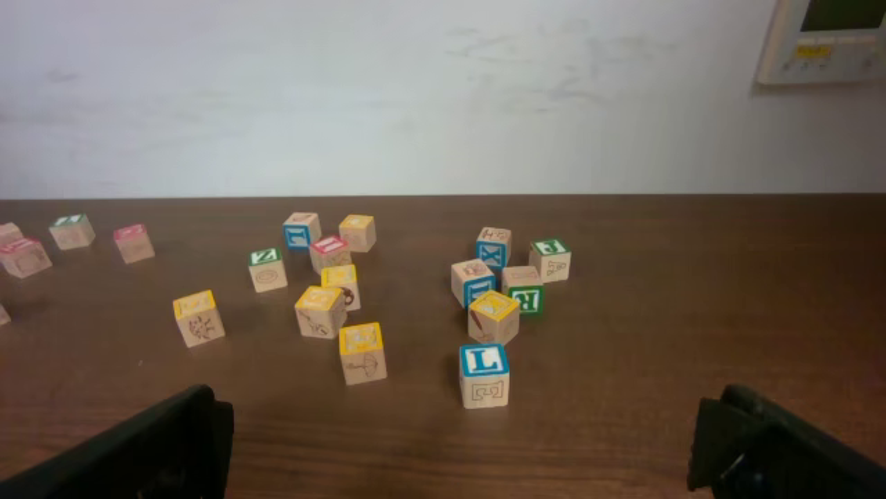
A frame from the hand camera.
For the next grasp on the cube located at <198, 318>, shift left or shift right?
left

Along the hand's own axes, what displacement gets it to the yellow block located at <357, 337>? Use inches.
2.4 to the left, 5.0 down and 8.0 forward

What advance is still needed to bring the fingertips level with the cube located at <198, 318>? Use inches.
9.5

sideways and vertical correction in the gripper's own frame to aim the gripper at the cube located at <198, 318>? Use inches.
8.0 to the left and 5.4 down

